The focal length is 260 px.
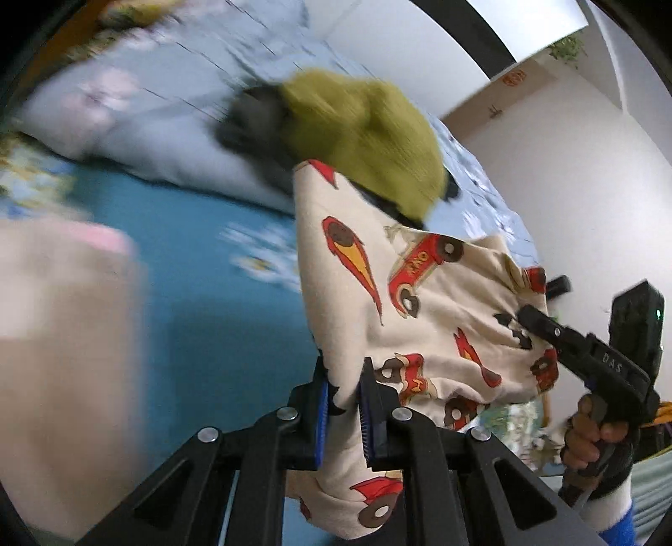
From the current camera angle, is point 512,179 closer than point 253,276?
No

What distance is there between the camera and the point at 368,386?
3.80 inches

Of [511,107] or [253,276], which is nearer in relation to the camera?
[253,276]

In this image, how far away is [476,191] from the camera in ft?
3.484

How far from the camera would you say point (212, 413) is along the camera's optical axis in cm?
24.6

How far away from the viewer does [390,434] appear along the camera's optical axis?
73 mm

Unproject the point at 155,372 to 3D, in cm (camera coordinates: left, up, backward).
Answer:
(20.5, -9.3, -22.3)

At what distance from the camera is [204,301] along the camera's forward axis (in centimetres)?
28.8

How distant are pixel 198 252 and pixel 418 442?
13.03 inches

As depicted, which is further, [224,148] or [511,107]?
[511,107]

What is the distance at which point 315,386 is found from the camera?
0.095 meters

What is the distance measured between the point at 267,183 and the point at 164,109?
22.3 centimetres

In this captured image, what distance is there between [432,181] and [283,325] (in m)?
0.394

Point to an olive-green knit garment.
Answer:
(366, 130)

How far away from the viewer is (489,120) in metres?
2.290

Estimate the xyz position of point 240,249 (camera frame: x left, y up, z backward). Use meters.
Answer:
(0.138, 0.056, -0.338)

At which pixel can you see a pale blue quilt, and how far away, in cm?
(168, 138), 26.1 cm

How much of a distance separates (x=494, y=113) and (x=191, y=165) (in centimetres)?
350.6

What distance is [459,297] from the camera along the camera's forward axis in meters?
0.178
